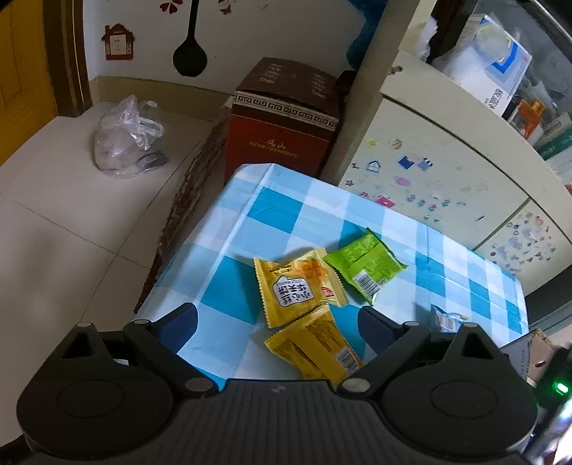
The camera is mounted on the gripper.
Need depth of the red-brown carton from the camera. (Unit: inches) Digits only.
18.6
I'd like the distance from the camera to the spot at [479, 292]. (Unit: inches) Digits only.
12.5
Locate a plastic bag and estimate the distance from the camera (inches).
[125, 138], 21.1 inches
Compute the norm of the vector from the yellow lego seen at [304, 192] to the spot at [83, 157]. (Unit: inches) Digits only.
Not in the image
